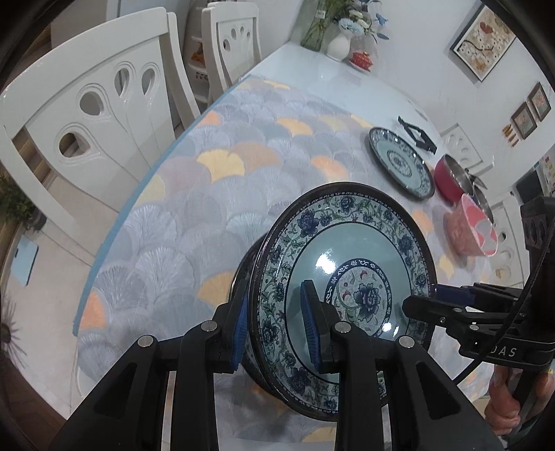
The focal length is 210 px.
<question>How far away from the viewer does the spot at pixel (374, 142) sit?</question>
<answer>Roughly 346 millimeters.</answer>
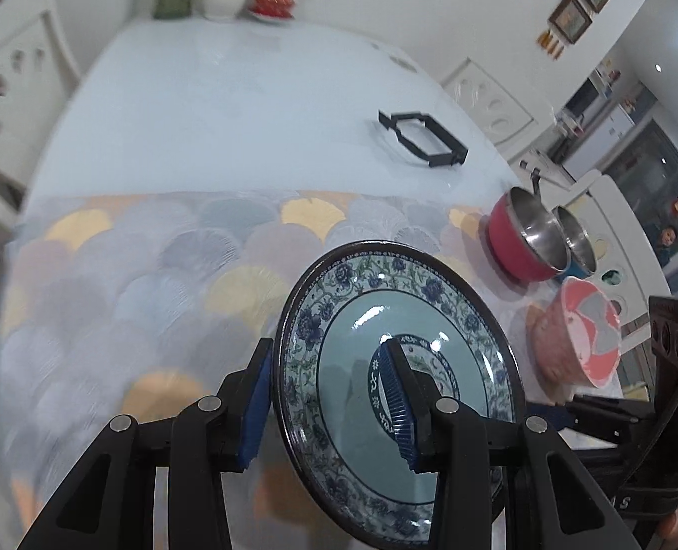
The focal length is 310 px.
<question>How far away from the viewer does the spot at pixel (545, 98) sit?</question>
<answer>Roughly 1087 millimeters.</answer>
